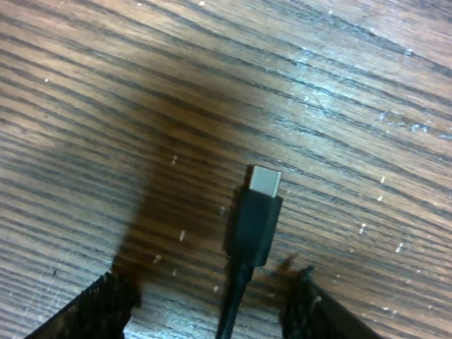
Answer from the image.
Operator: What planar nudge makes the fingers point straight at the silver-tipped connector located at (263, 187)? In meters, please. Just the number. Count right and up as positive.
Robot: [+0.02, +0.03]
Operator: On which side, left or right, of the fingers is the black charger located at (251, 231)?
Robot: right
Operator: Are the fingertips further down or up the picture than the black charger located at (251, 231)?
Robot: down
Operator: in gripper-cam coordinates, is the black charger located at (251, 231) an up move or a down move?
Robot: up
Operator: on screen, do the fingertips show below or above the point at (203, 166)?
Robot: below
